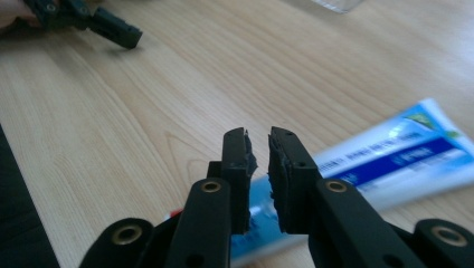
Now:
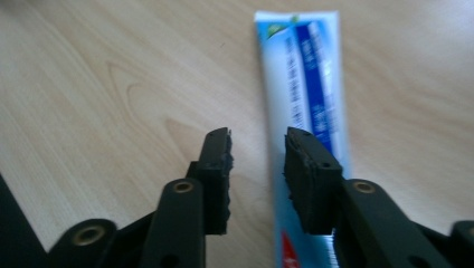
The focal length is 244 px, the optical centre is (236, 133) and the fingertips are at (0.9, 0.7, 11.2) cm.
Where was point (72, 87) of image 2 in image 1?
[130, 157]
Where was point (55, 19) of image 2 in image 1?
[115, 83]
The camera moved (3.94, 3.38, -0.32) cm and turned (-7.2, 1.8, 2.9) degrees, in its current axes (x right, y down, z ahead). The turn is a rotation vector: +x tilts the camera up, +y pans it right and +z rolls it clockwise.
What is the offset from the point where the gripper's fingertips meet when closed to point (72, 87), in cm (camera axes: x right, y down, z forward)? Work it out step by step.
In image 1: (130, 157)
Lens distortion: small
Without the rotation = (130, 157) rotated by (7.2, -1.8, -2.9) degrees = (122, 132)
Disparity in x = 122 - 72 = 50 px
Pixels from centre = 122 - 236 = -114 px
Depth = (focal length * move right - pixels from centre * move ahead) / disparity = (244 * 3.94 - (-114) * (-0.32)) / 50 = (961.36 - 36.48) / 50 = 924.88 / 50 = 18.5 cm
Right of the camera ≈ -12.6 cm
Down from the camera ≈ -3.5 cm
Offset = (right, down, depth) - fingertips = (-12.6, -3.5, 18.5) - (0.9, 0.7, 11.2) = (-13.5, -4.2, 7.3) cm
Between the fingers? no
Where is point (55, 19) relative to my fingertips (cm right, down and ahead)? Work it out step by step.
In image 1: (115, 83)
Lens distortion: small
Without the rotation = (115, 83) rotated by (7.2, -1.8, -2.9) degrees = (98, 56)
Disparity in x = 98 - 55 = 43 px
Pixels from centre = 98 - 236 = -138 px
Depth = (focal length * move right - pixels from centre * move ahead) / disparity = (244 * 3.94 - (-138) * (-0.32)) / 43 = (961.36 - 44.16) / 43 = 917.2 / 43 = 21.3 cm
Right of the camera ≈ -16.0 cm
Down from the camera ≈ -10.1 cm
Offset = (right, down, depth) - fingertips = (-16.0, -10.1, 21.3) - (0.9, 0.7, 11.2) = (-16.9, -10.8, 10.1) cm
Between the fingers? no
